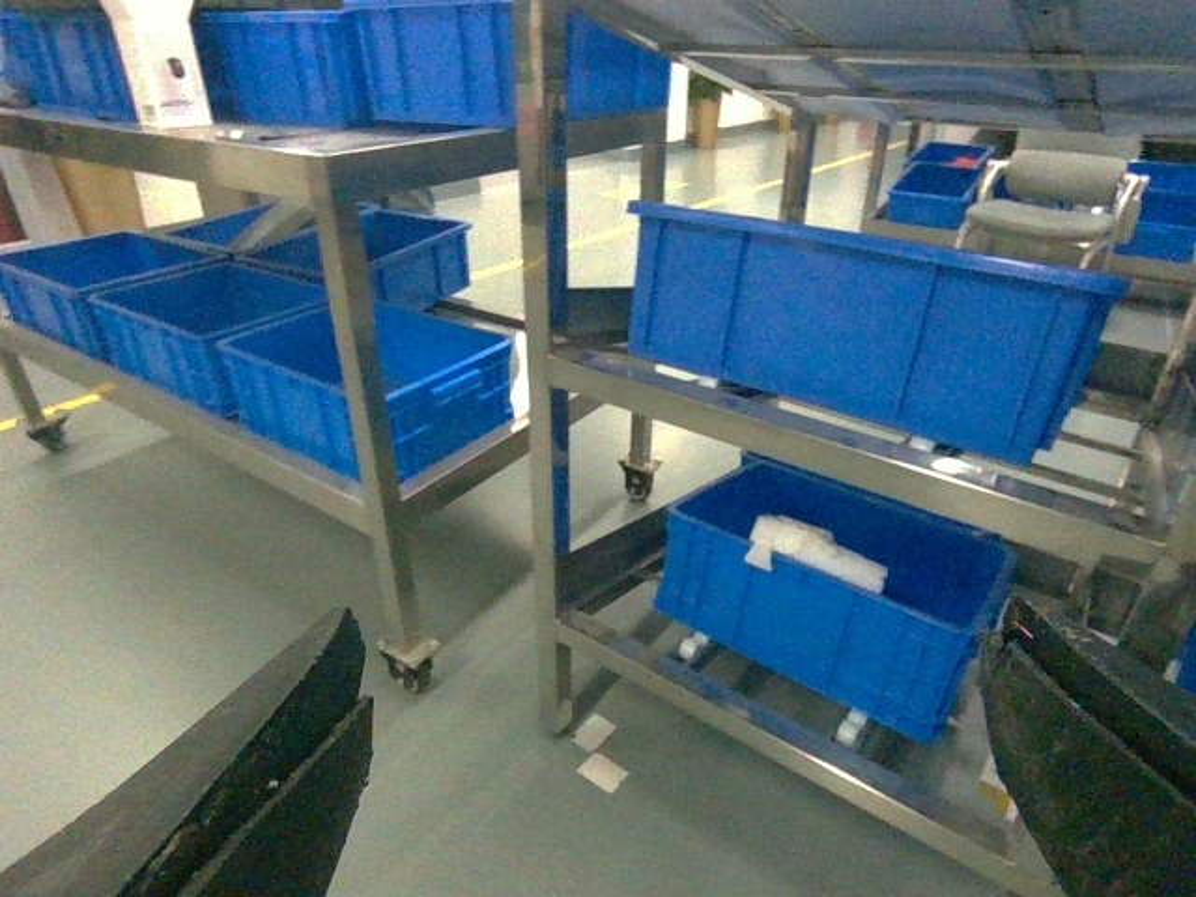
If the dark blue crate located at (x=169, y=331) were nudged toward the picture's centre line, which way would it travel, right or left?
[A] right
[B] left
=> [A] right
In standard image coordinates, is the x value of the blue box located at (x=965, y=350) less than half the image width?
[A] no
[B] yes
=> [A] no
